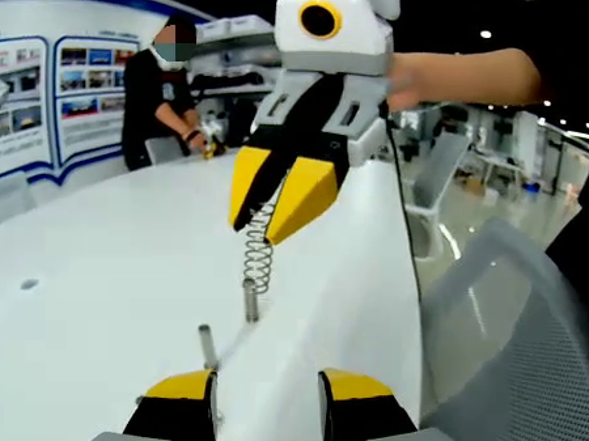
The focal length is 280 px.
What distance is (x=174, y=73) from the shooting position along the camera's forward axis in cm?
133.4

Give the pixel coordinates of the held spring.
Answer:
(258,253)

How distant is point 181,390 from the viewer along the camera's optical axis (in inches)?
3.01

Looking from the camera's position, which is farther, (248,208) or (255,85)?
(255,85)

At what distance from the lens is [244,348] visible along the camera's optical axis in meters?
0.277

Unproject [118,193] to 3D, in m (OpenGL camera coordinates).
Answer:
(-0.612, 0.108, -0.831)

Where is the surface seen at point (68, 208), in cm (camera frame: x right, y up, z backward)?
(-72.1, 5.5, -67.8)

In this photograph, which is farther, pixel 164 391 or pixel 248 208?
pixel 248 208

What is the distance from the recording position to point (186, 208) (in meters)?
0.689

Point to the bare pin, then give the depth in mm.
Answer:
(206,346), 228 mm

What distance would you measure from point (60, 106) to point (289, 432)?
2476mm

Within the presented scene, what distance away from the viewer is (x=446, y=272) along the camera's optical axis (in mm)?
354

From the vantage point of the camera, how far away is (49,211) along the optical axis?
65.7 centimetres

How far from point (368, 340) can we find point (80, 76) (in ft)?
8.540

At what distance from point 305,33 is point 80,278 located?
472 millimetres

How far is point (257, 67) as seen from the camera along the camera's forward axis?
2.287 m

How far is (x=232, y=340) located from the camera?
0.287m

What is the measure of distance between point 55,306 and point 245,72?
2.463 meters

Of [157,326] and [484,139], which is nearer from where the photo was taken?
[157,326]
